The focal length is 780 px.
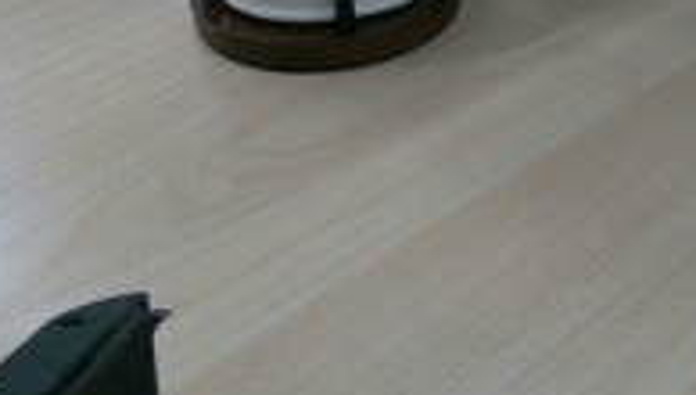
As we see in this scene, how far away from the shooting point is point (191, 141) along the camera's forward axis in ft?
0.851

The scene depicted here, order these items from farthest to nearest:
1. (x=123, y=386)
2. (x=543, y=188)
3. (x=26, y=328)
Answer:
(x=543, y=188)
(x=26, y=328)
(x=123, y=386)

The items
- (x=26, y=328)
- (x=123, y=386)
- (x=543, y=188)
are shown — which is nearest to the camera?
(x=123, y=386)

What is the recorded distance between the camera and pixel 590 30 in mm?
296

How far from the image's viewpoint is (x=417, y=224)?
8.64 inches

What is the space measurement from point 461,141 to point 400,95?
0.034 m

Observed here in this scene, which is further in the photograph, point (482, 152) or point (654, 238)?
point (482, 152)

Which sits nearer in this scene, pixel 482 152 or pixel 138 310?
pixel 138 310

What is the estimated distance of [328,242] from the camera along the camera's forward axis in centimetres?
21.7

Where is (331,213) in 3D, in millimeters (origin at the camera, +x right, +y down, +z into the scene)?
(-4, 5, 226)

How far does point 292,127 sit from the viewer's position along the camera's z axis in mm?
261

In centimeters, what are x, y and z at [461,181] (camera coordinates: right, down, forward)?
(3.4, -0.4, 23.3)

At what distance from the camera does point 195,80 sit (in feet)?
0.950

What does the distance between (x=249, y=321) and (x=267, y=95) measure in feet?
0.344

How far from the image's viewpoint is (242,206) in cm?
23.2

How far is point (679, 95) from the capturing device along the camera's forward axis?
0.850 ft

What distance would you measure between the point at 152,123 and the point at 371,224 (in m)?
0.093

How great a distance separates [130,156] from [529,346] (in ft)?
0.470

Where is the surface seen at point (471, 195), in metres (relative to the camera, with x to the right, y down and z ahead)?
(0.036, 0.000, 0.227)

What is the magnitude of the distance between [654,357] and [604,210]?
0.177 feet

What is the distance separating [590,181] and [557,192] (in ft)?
0.037

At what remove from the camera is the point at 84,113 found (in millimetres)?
279
